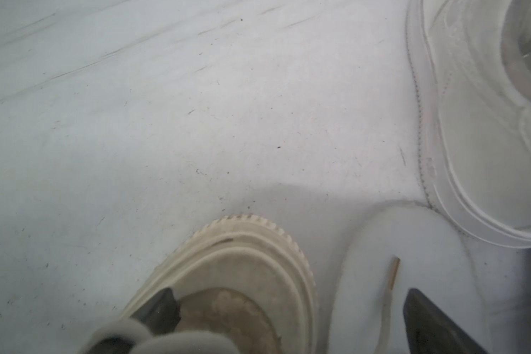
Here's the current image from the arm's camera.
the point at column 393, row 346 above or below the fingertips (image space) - Below.
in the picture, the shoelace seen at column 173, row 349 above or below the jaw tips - Below.
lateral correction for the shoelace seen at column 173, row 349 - Left.
